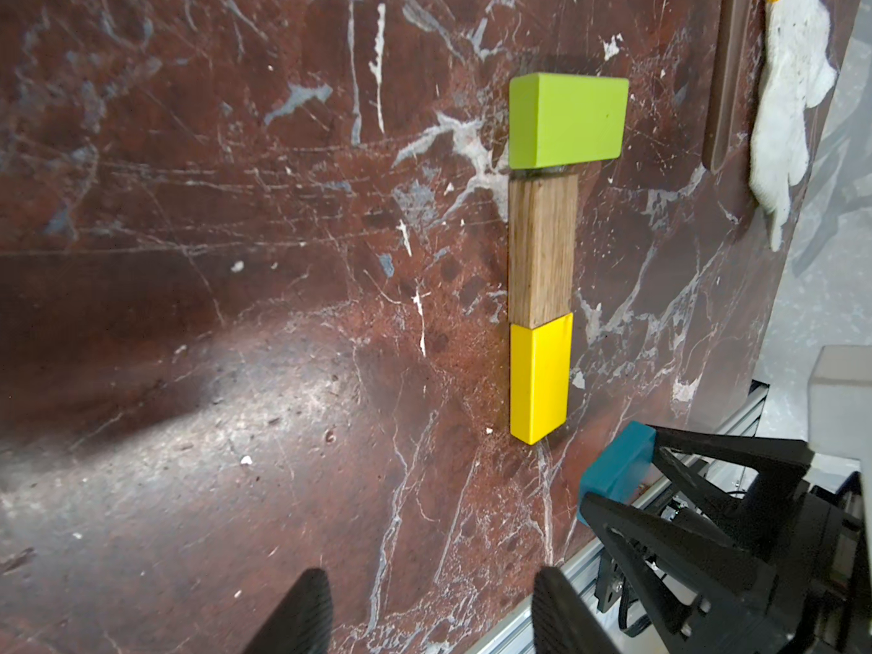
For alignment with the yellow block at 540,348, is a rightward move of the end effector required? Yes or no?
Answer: yes
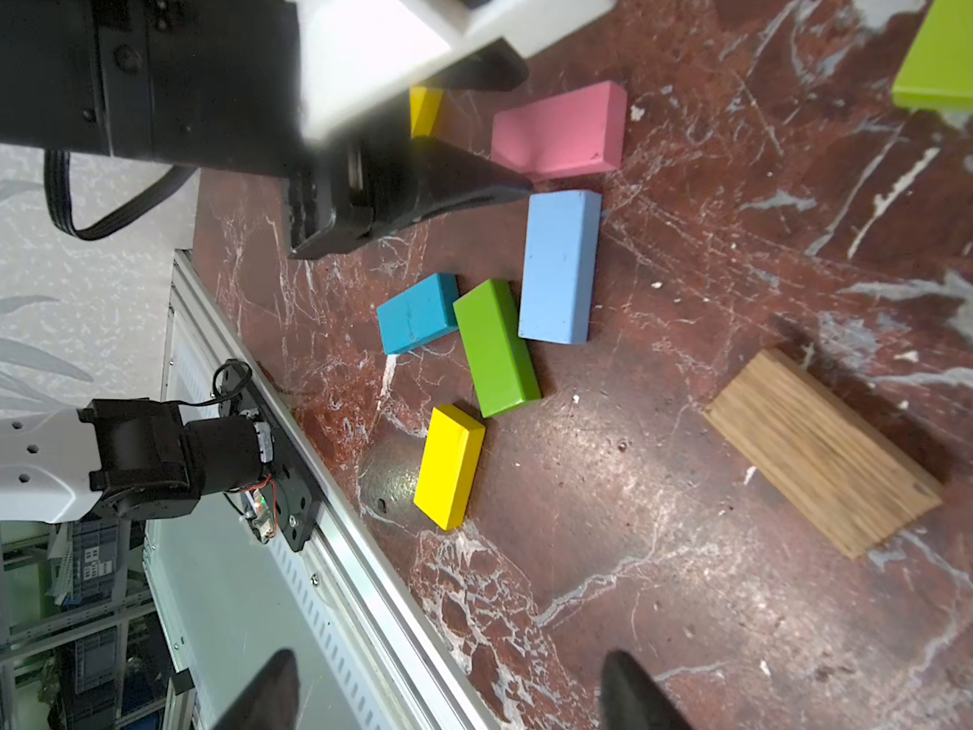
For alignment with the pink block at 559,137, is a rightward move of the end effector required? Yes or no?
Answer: yes
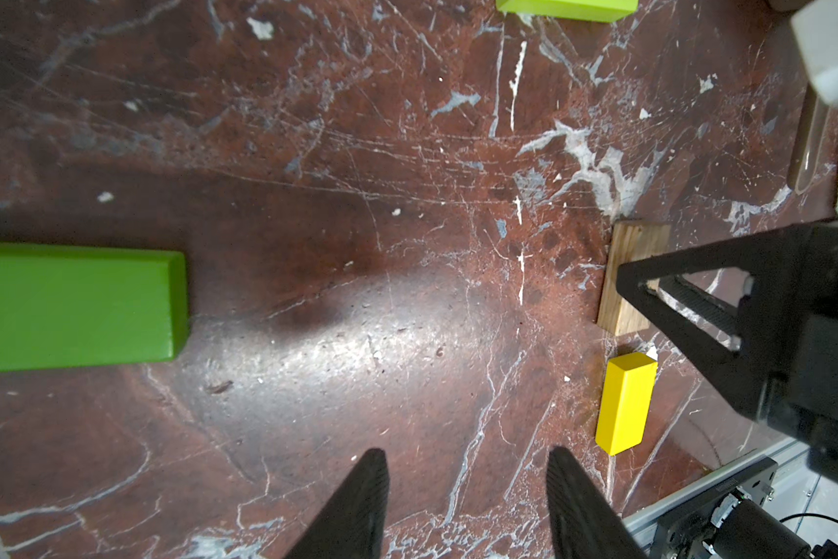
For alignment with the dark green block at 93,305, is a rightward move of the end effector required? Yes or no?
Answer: no
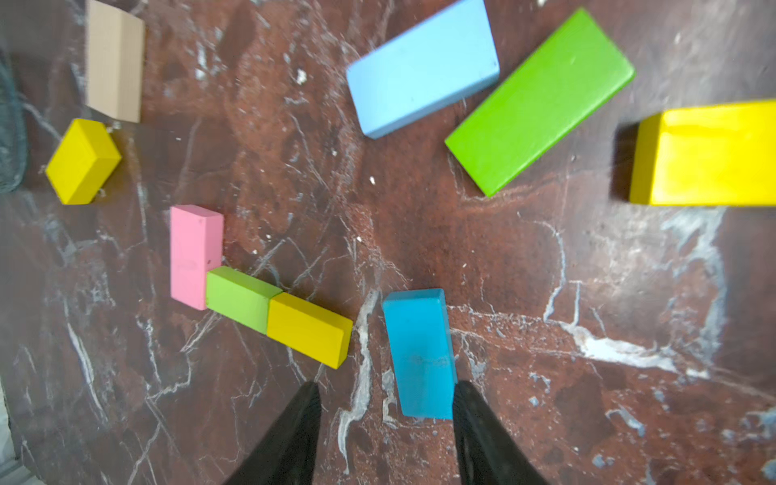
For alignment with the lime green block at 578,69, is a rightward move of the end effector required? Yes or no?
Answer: yes
